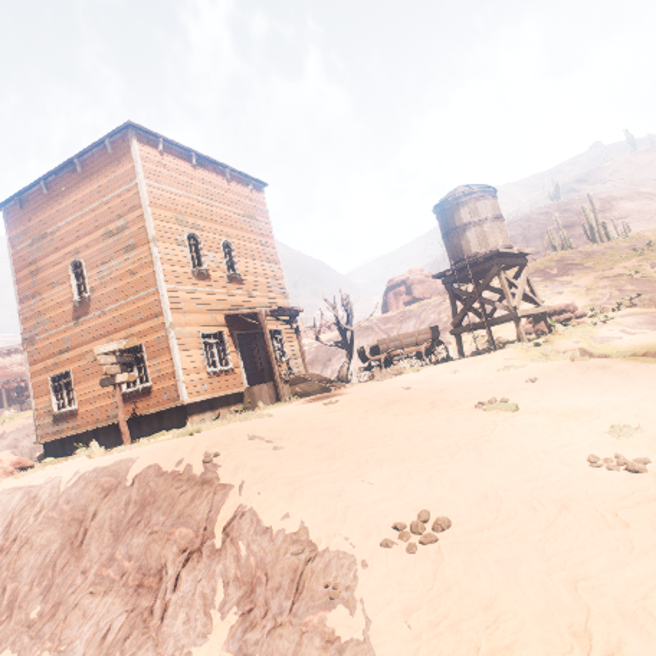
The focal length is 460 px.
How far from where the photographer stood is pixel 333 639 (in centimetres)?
450

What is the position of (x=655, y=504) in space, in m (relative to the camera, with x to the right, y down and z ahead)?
(3.67, 1.96, 5.06)

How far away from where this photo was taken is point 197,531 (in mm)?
6880

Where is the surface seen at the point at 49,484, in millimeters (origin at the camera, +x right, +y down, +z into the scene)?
(-6109, 3407, 10719)

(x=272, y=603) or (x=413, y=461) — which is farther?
(x=413, y=461)

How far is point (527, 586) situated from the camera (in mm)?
4237

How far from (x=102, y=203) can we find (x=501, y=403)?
1574 centimetres

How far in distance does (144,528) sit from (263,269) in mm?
15679

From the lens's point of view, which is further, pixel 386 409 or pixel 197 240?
pixel 197 240

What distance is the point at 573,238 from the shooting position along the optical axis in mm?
56210

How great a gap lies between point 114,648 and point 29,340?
671 inches

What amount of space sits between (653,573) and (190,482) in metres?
6.44

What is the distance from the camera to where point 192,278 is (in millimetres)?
17607

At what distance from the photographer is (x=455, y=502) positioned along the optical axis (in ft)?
19.7

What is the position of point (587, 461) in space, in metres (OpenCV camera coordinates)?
(3.73, 1.90, 6.50)

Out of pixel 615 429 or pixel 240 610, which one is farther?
pixel 615 429

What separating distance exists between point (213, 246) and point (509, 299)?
1189 cm

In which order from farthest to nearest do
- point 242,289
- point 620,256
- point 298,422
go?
point 620,256
point 242,289
point 298,422

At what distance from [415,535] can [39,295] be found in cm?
1926

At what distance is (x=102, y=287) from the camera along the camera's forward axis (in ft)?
57.8

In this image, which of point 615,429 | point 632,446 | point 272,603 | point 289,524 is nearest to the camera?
point 272,603

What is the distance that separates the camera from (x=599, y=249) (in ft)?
108

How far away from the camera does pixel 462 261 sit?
1746cm
